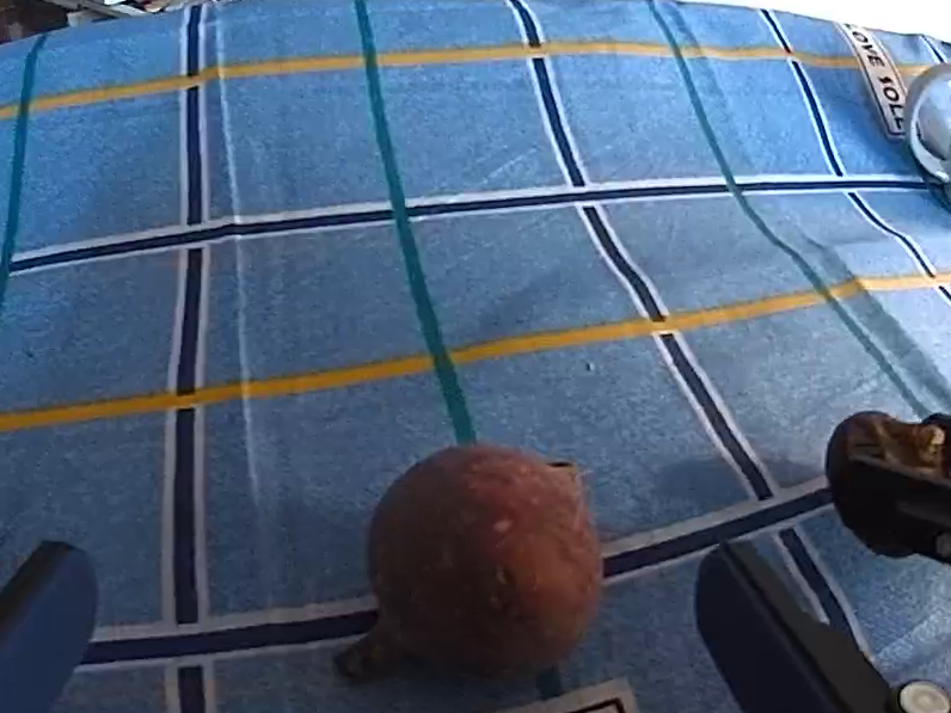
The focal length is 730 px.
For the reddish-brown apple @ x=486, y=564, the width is five centimetres.
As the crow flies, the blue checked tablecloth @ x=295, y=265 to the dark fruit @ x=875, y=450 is twenty centimetres.
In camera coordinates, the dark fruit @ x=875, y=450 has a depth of fifteen centimetres.
